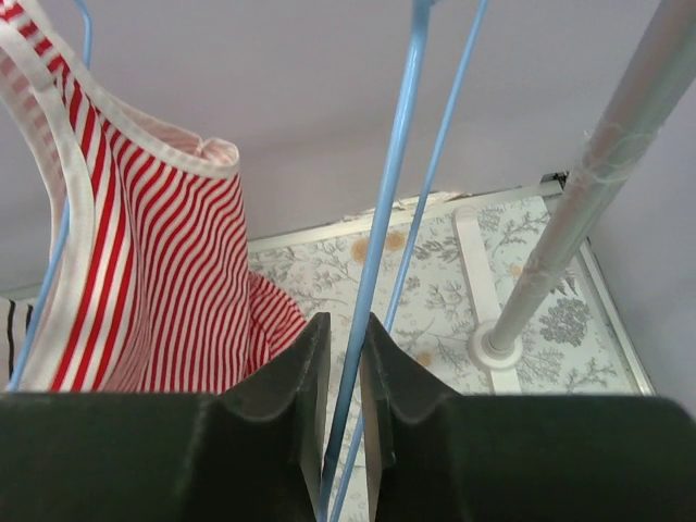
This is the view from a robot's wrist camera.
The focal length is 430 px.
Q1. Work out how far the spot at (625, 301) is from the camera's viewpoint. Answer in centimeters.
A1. 52.2

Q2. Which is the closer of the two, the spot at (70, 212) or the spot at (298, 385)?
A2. spot at (298, 385)

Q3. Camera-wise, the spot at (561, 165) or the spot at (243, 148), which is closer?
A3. spot at (243, 148)

